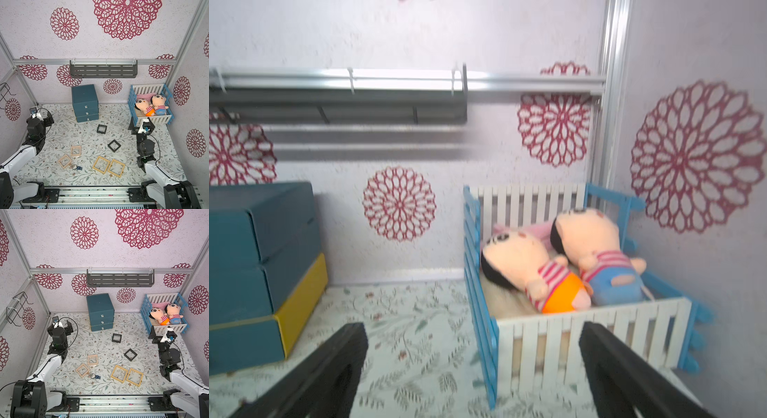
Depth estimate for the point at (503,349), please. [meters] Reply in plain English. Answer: I'd say 0.288 m.
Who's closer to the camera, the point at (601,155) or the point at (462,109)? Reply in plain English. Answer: The nearer one is the point at (462,109).
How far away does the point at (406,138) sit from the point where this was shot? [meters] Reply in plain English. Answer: Somewhere near 0.513 m.
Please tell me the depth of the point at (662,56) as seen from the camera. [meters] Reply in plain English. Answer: Close to 0.410 m.
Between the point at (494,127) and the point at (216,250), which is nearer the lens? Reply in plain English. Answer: That would be the point at (216,250).
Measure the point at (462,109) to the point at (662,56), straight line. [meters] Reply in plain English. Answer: About 0.346 m.
